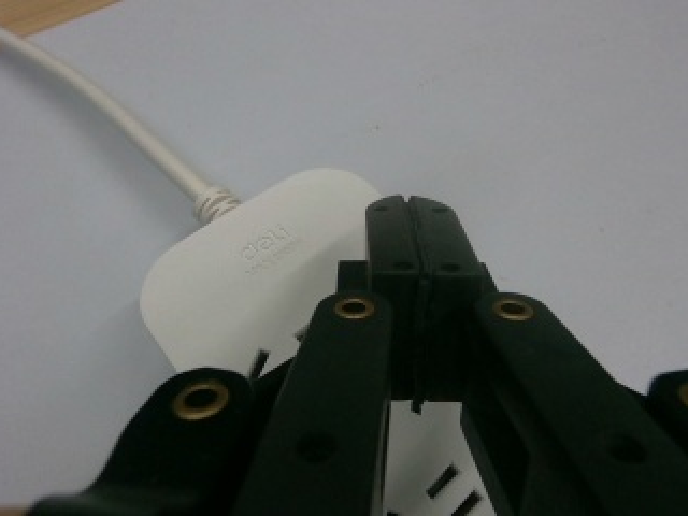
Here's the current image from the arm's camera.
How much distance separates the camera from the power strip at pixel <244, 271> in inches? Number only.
4.6

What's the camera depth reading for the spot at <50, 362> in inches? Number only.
5.4

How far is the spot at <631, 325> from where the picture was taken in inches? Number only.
5.7

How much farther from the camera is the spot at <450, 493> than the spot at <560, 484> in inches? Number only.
1.2

